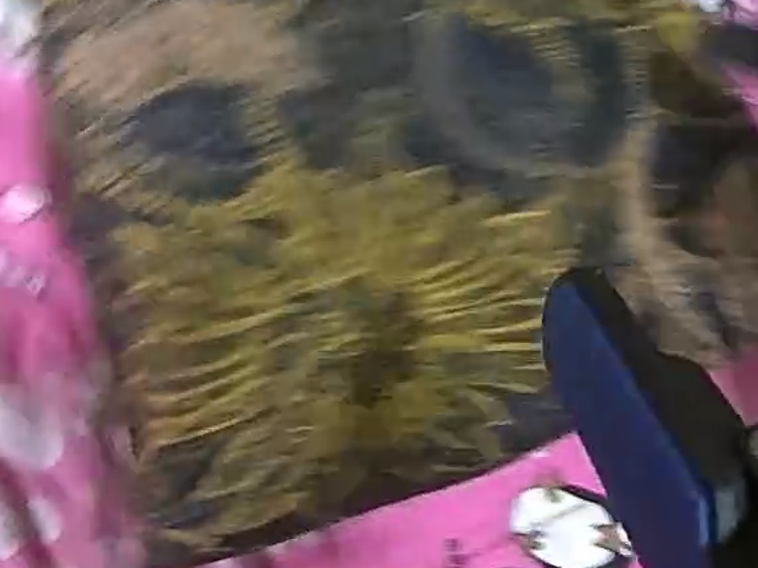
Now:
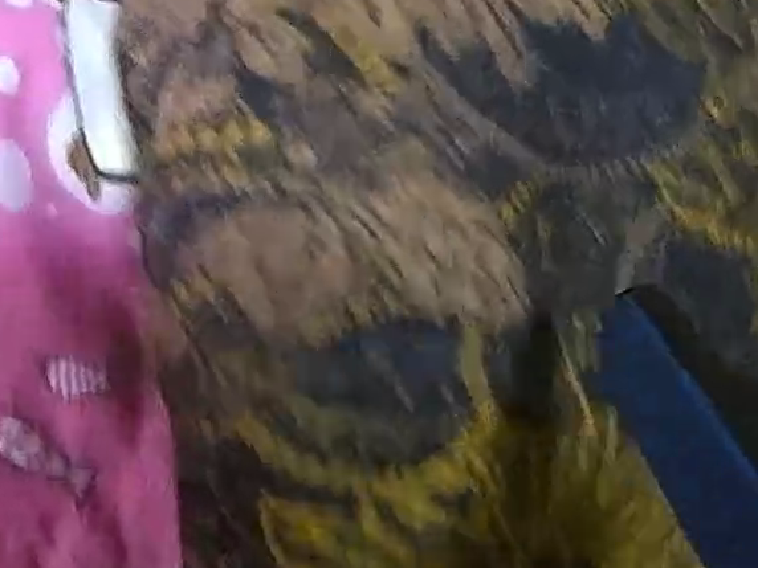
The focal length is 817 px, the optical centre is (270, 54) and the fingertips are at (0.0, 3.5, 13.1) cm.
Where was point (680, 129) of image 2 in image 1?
out of view
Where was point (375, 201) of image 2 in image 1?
[206, 28]
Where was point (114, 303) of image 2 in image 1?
[45, 138]
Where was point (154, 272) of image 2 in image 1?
[69, 112]
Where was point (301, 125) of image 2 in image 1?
out of view
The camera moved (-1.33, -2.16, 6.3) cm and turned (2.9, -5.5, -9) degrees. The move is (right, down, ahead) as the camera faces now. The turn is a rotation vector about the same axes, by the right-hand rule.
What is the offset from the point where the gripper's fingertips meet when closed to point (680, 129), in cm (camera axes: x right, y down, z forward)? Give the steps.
In image 1: out of view, so can't triangulate
Depth by eye: about 14.7 cm
Right of the camera: about 8.1 cm
Down from the camera: about 1.5 cm
Offset = (right, down, depth) - fingertips = (8.1, 1.5, 14.7) - (0.0, 3.5, 13.1) = (8.1, -2.0, 1.6) cm
Between the fingers? no
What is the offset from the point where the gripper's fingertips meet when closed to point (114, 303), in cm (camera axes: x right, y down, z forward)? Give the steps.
In image 1: (45, 138)
Lens distortion: small
With the camera's turn undone = (45, 138) rotated by (-2.9, 5.5, 9) degrees = (113, 148)
Disparity in y = 148 - 303 = -155 px
Pixels from centre = 148 - 54 = 94 px
Depth = (focal length * move down - pixels from centre * move ahead) / disparity = (817 * (-2.16) - 94 * 6.3) / (-155) = (-1764.72 - 592.2) / (-155) = -2356.92 / (-155) = 15.2 cm
Right of the camera: about -3.0 cm
Down from the camera: about 4.9 cm
Offset = (right, down, depth) - fingertips = (-3.0, 4.9, 15.2) - (0.0, 3.5, 13.1) = (-3.0, 1.4, 2.1) cm
Between the fingers? no
